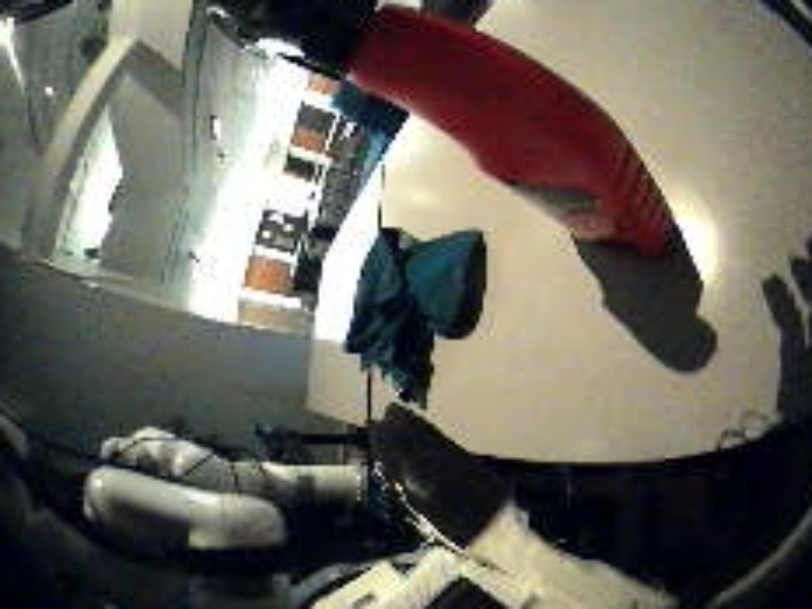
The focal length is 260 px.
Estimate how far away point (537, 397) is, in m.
0.220
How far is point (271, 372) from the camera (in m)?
2.029
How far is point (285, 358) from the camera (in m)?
2.110
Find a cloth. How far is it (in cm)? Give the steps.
Pixel: (418, 292)
Opposite edges: (398, 388), (433, 241)
Size in pixels = sqrt((433 - 398)**2 + (388 - 241)**2) = 151 px
Actual size ~ 23.0 cm
Depth = focal length * actual size / size in pixels = 260 * 23.0 / 151 = 39.6 cm
